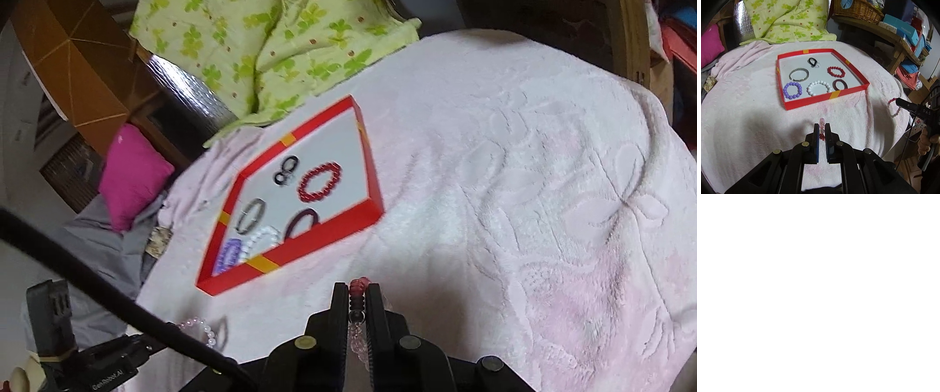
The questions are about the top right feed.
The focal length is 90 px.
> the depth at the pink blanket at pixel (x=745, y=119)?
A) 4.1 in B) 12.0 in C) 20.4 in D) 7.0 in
D) 7.0 in
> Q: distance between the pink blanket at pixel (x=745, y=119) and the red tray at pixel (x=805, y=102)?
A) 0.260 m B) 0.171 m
B) 0.171 m
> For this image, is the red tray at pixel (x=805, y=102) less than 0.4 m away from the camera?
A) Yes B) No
A) Yes
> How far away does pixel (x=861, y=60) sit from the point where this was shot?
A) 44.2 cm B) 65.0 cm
A) 44.2 cm
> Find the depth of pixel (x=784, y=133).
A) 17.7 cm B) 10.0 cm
A) 17.7 cm
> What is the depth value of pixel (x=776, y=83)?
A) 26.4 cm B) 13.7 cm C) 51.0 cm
A) 26.4 cm
